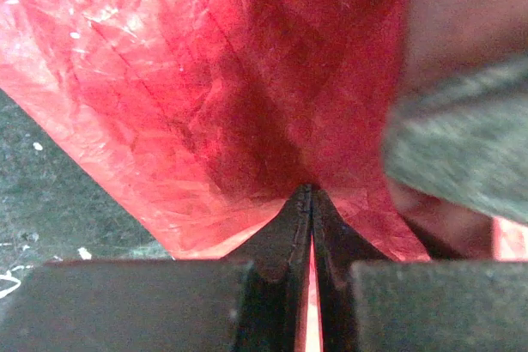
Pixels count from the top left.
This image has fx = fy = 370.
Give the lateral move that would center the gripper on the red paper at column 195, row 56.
Approximately 3.0 centimeters left.
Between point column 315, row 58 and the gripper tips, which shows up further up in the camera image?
In the camera image, point column 315, row 58 appears further up.
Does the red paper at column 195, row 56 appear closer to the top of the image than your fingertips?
Yes.
